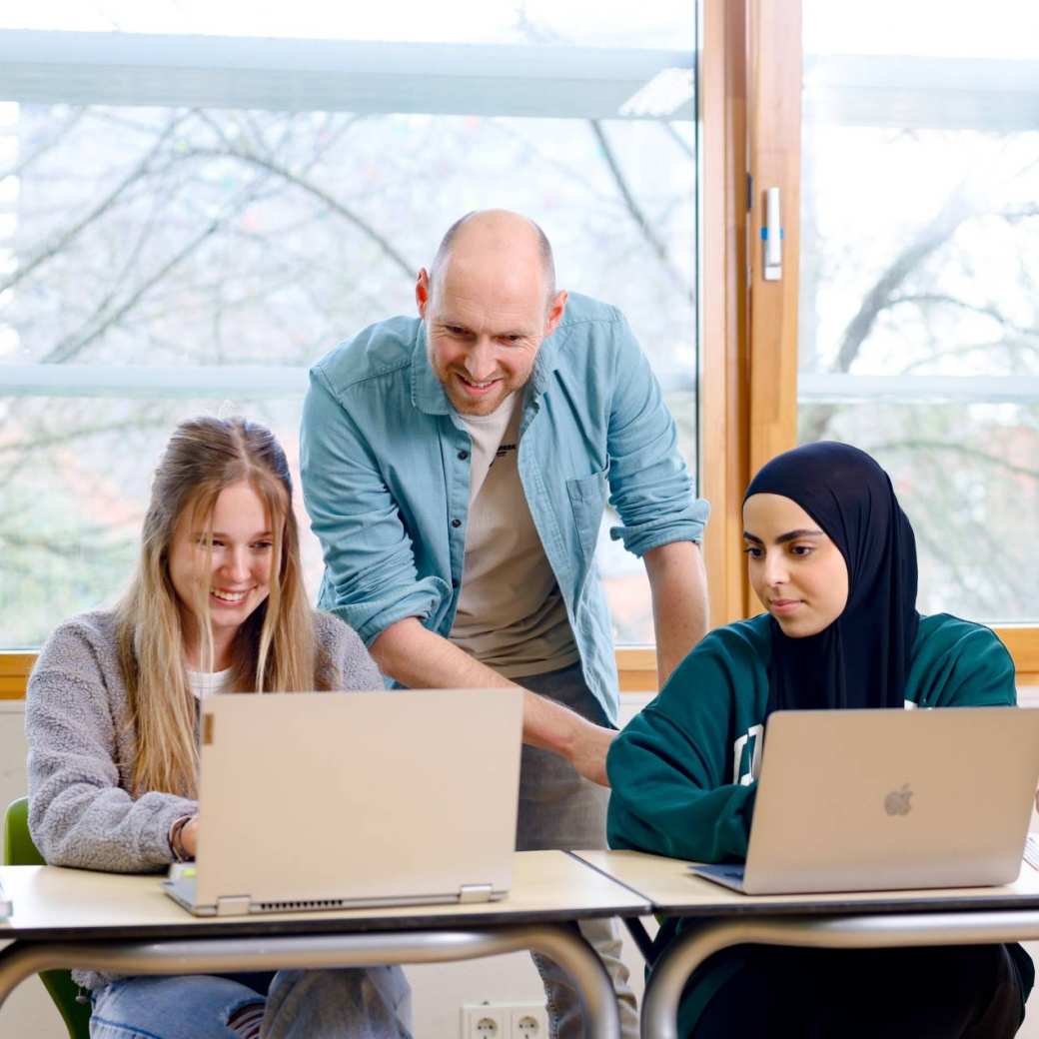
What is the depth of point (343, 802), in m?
2.741
